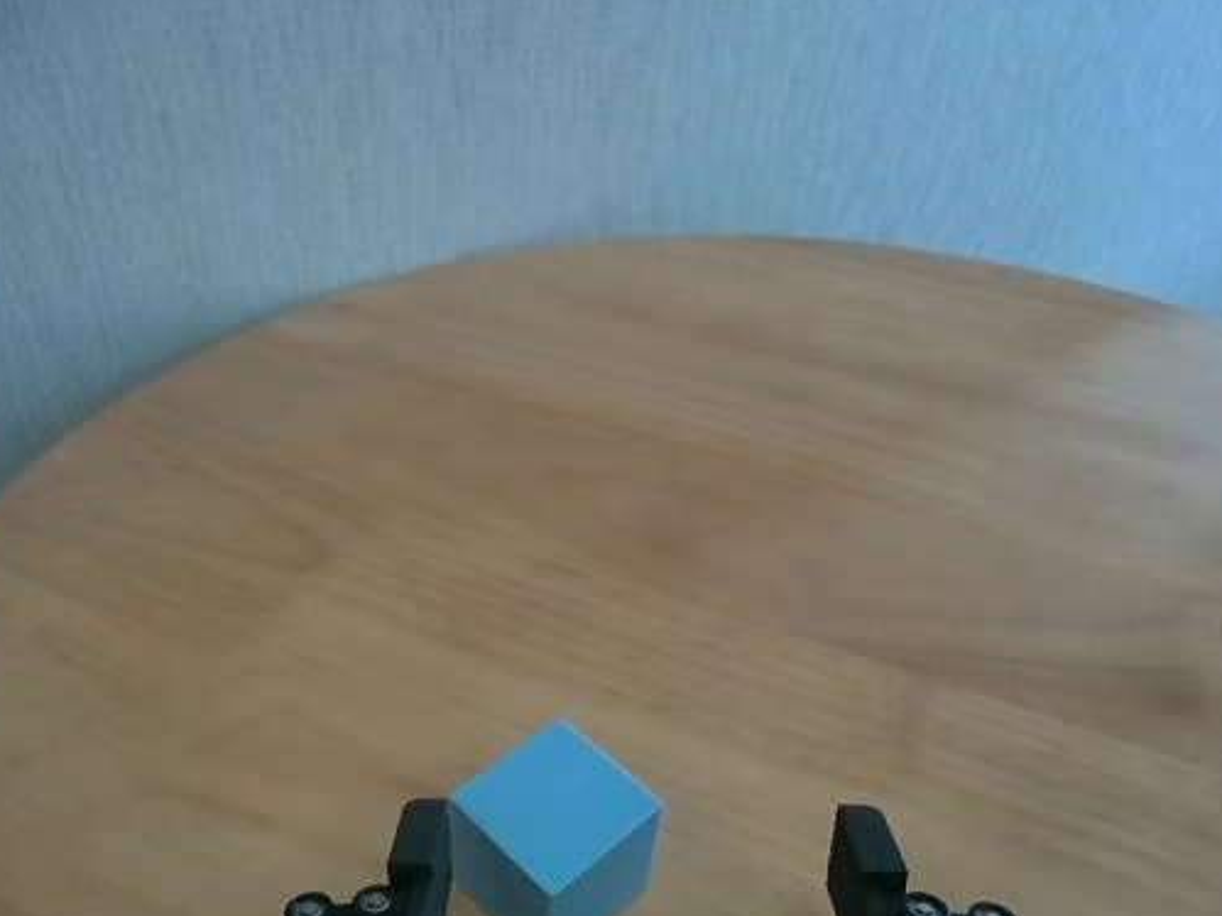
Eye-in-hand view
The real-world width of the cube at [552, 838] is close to 42 mm.
